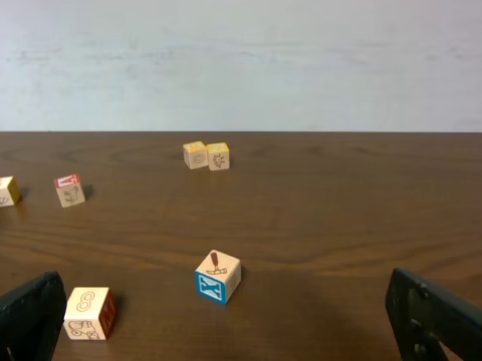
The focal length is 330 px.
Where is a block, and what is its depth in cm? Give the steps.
Position in the image: (218, 272)
Edge pixels: (209, 297), (227, 254)
Apparent size = √((227 - 209)² + (297 - 254)²) = 47 px
Real size ≈ 4.0 cm
Distance = focal length · real size / apparent size = 330 · 4.0 / 47 = 28.1 cm
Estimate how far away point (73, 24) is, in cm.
52.8
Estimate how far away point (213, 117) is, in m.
0.585
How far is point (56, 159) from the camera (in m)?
0.534
